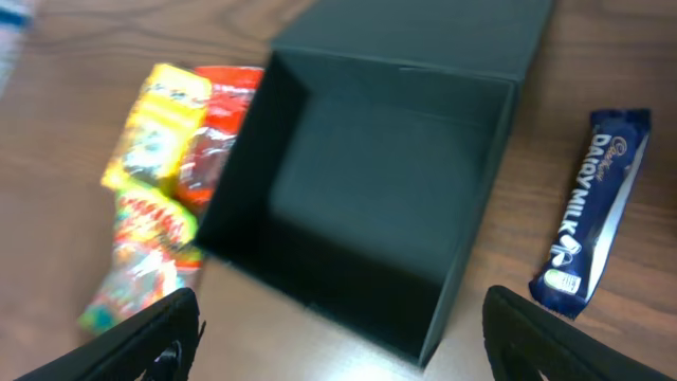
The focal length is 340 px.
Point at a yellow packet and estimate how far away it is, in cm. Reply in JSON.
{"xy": [167, 112], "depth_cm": 39.4}
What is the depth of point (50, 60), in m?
0.59
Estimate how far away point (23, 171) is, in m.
0.54
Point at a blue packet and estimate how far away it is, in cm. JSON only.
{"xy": [563, 286], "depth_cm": 21.8}
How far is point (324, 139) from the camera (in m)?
0.34
